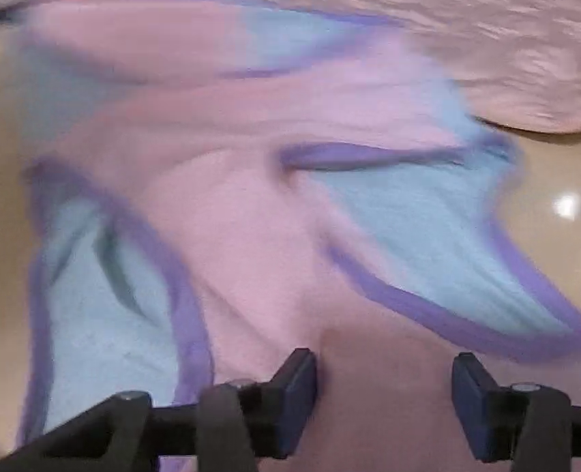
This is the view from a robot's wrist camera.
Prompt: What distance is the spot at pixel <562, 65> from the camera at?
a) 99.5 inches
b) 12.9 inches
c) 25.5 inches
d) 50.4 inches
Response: b) 12.9 inches

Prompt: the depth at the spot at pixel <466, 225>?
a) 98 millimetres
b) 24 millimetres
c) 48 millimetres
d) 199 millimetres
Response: d) 199 millimetres

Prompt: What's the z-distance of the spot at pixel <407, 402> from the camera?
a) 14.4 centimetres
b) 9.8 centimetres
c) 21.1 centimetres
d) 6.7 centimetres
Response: a) 14.4 centimetres

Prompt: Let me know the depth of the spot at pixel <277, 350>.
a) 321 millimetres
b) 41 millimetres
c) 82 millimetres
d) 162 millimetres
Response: d) 162 millimetres

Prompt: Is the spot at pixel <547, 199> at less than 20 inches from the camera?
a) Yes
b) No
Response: a) Yes

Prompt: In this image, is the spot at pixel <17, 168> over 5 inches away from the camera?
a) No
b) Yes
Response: b) Yes

